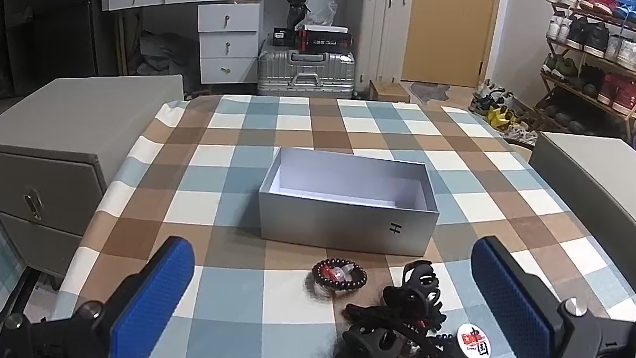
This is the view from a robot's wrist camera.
- the grey box near (x=315, y=203) maximum length: 17.6 cm.
- closest to lens, the white badge near (x=474, y=344) or the white dresser near (x=227, y=3): The white badge.
